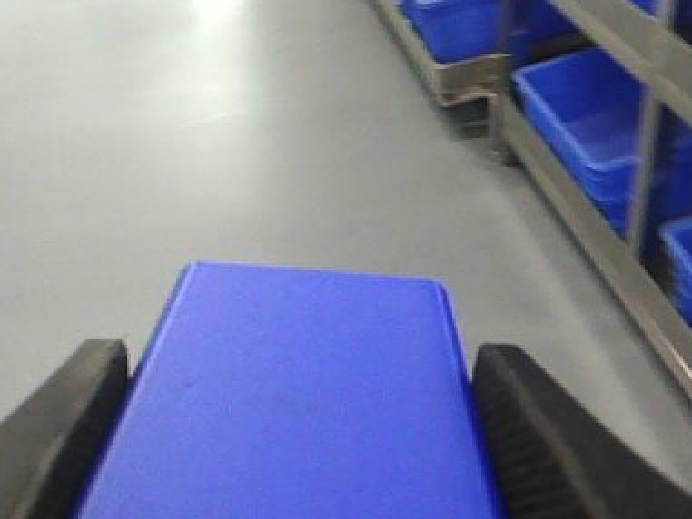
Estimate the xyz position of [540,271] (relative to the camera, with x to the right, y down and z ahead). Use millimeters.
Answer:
(376, 21, 1774)

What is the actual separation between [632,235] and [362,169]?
0.79 metres

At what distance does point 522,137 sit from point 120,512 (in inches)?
75.17

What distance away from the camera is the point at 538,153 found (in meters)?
1.86

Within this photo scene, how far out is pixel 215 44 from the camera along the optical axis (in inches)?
110.52

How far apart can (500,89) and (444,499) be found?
1996 millimetres

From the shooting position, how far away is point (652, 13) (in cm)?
138.5

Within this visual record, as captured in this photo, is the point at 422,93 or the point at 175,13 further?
the point at 175,13

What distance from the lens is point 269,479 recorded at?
9.9 cm

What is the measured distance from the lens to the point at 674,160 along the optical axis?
4.691 feet

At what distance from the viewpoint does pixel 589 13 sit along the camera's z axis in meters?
1.53

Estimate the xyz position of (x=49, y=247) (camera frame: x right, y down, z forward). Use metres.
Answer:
(-0.642, -0.026, 1.930)

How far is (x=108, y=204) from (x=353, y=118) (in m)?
0.68

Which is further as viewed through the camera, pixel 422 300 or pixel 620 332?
pixel 620 332

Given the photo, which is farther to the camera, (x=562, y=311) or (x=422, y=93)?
(x=422, y=93)

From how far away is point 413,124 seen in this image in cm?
228.9

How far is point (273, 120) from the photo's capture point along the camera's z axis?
2.36m

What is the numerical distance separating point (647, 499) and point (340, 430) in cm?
3.6

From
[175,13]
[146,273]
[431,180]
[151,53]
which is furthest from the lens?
[175,13]

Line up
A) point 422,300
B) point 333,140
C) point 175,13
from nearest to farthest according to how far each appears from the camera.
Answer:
point 422,300, point 333,140, point 175,13

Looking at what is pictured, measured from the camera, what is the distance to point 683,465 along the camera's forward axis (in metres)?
1.38

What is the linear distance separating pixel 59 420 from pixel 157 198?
2.03 meters

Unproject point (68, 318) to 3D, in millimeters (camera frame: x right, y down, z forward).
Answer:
(-538, 114, 1734)
